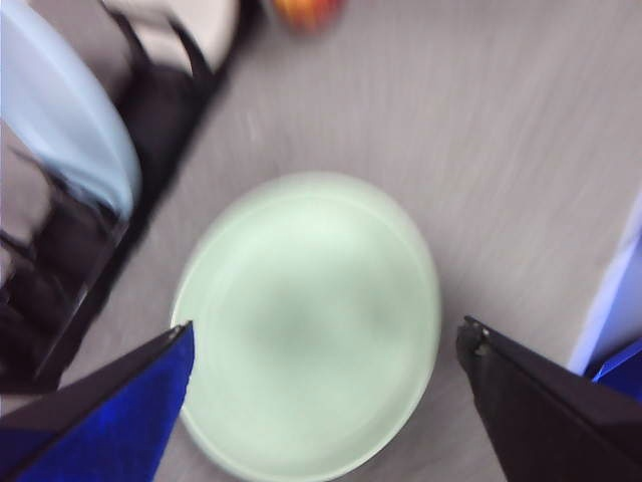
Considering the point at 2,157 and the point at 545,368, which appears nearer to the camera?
the point at 545,368

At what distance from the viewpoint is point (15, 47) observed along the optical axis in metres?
0.371

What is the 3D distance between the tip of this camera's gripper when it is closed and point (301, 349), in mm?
210

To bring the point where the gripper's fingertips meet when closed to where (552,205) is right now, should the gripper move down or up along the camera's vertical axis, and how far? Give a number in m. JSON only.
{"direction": "up", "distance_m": 0.053}

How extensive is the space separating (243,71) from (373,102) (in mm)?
140

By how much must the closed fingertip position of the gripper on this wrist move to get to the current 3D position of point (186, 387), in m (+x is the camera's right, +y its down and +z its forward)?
(-0.039, 0.010, 0.000)

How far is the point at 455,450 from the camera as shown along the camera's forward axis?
0.899 feet

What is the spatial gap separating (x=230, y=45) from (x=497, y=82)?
0.792 feet

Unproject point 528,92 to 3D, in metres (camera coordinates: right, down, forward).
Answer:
(0.137, -0.102, 0.315)

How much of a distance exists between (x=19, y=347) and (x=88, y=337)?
5.6 centimetres

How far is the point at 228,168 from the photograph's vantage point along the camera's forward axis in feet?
1.324

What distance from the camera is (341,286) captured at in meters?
0.327

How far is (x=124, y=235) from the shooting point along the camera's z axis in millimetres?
409

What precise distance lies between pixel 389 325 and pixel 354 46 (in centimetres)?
23.4

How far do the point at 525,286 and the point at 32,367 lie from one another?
1.303ft

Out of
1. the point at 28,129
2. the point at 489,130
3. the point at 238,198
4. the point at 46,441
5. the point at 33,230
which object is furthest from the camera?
the point at 33,230

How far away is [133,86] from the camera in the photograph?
0.458 meters

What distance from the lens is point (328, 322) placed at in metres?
0.324

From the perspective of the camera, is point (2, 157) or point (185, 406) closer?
point (185, 406)

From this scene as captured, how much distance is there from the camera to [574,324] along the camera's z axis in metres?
0.269

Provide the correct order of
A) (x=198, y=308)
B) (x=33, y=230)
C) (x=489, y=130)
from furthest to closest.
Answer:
(x=33, y=230)
(x=198, y=308)
(x=489, y=130)

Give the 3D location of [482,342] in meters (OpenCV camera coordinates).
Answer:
(0.039, 0.026, 0.115)

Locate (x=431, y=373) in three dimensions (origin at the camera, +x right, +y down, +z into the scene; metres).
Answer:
(0.066, 0.083, 0.290)

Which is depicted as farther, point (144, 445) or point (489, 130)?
point (489, 130)

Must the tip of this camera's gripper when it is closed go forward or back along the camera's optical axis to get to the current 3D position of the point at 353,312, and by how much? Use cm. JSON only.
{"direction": "forward", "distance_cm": 19.5}

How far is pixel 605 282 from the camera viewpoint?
0.269 m
